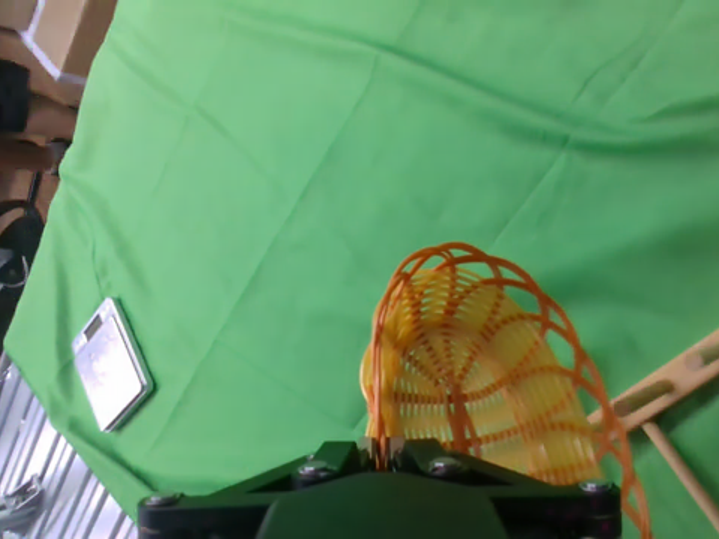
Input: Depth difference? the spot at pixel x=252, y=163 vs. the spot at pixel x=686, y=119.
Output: approx. 25 cm
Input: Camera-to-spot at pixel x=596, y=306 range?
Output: approx. 45 cm
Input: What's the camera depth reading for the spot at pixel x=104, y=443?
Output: approx. 82 cm
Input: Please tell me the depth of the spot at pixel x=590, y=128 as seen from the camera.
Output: approx. 45 cm
